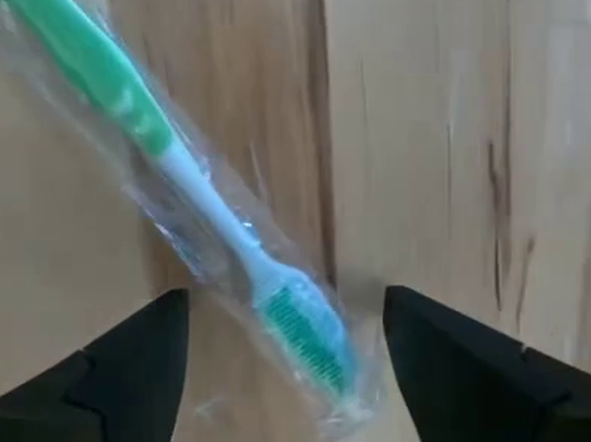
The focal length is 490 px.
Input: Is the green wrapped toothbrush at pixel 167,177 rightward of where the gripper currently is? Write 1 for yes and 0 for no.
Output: 0
